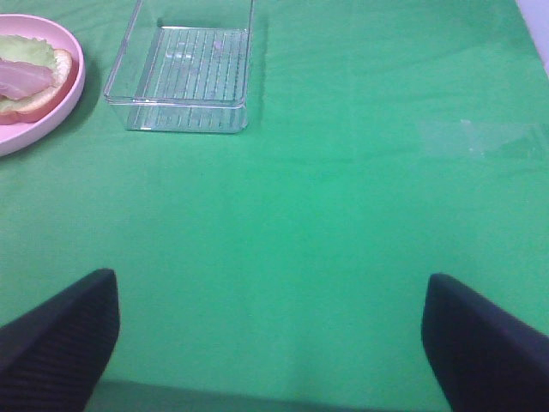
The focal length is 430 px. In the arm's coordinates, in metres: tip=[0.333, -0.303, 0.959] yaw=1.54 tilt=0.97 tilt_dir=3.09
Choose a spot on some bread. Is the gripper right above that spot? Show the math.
Bread: at (29, 109)
Spot straight below the gripper: (258, 411)
Error right in the picture ≈ -0.225 m
Error up in the picture ≈ 0.260 m
Picture right, in the arm's axes = (cos(yaw), sin(yaw)) = (cos(1.54), sin(1.54)) = (0.031, 1.000)
Picture up, in the arm's axes = (-sin(yaw), cos(yaw)) = (-1.000, 0.031)
Move = error right × picture right + error up × picture up = -0.225 × (0.031, 1.000) + 0.260 × (-1.000, 0.031) = (-0.267, -0.217) m
Target = tip + move = (0.333, -0.303) + (-0.267, -0.217) = (0.066, -0.520) m
Distance to move = √((-0.267)² + (-0.217)²) = 0.344 m
Lined up (within 0.02 m)? 0.344 ≥ 0.02, so no
